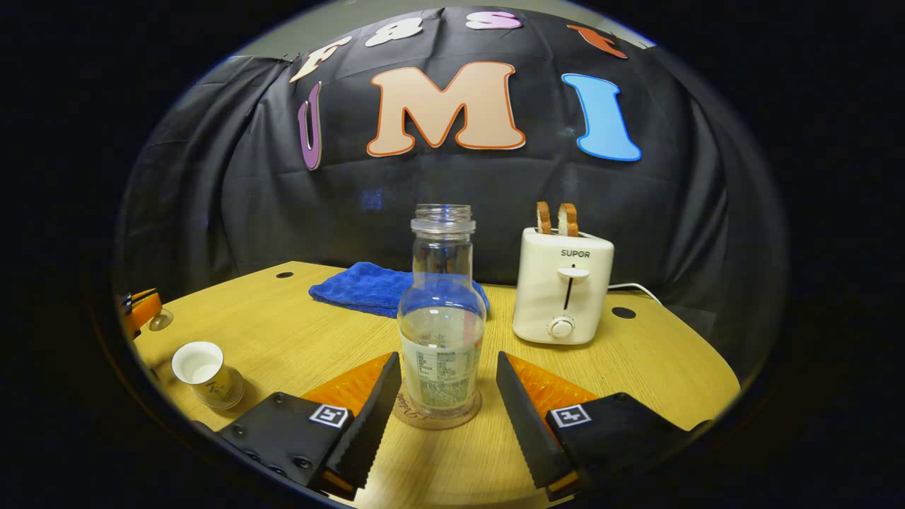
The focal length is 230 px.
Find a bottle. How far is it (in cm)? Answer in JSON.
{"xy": [441, 332], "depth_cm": 12.9}
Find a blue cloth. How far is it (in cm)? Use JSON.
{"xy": [368, 290], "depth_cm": 43.3}
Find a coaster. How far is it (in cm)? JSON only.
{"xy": [427, 422], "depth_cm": 15.7}
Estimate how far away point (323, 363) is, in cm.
23.1
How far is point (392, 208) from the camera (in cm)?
54.6
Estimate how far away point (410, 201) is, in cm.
52.8
